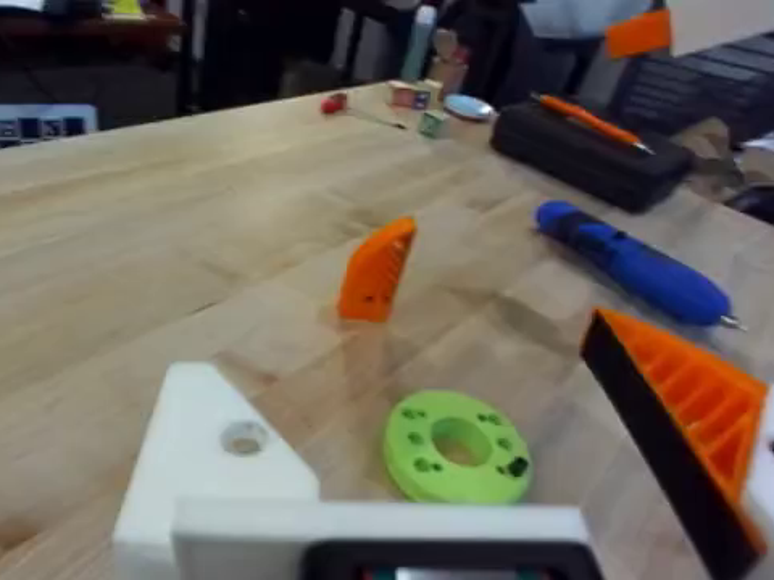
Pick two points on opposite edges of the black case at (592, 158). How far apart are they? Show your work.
True size: about 25.3 cm
Edge pixels: (492, 129), (676, 183)
Apparent size = sqrt((676 - 492)^2 + (183 - 129)^2) = 192 px
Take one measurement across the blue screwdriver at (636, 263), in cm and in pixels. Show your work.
True size: about 4.8 cm
Edge pixels: (623, 289), (647, 245)
Apparent size = sqrt((647 - 623)^2 + (289 - 245)^2) = 50 px
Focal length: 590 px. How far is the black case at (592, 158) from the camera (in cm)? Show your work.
Depth = focal length * true size / apparent size = 590 * 25.3 / 192 = 77.7 cm
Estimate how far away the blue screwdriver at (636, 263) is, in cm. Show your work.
Depth = focal length * true size / apparent size = 590 * 4.8 / 50 = 56.6 cm
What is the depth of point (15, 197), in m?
0.529
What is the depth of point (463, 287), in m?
0.541
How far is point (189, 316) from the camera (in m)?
0.438
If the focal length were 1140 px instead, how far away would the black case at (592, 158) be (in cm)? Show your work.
Depth = focal length * true size / apparent size = 1140 * 25.3 / 192 = 150.2 cm
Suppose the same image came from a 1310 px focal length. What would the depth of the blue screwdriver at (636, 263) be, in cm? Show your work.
Depth = focal length * true size / apparent size = 1310 * 4.8 / 50 = 125.8 cm
